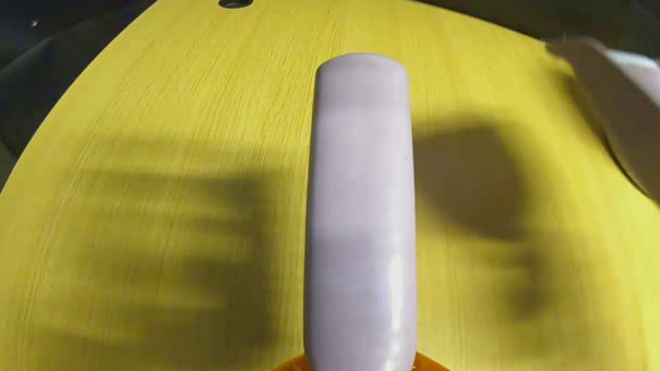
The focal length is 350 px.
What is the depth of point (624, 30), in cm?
43.2
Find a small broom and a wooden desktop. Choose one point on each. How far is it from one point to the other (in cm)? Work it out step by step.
Small broom: at (361, 232), depth: about 11.2 cm
Wooden desktop: at (150, 232), depth: about 23.4 cm
Gap in the image plane: about 16.2 cm
Depth gap = 23.4 - 11.2 = 12.2 cm
Total distance = sqrt(gap in the image plane^2 + depth gap^2) = sqrt(16.2^2 + 12.2^2) = 20.3 cm
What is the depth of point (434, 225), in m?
0.291
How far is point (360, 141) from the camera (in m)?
0.122
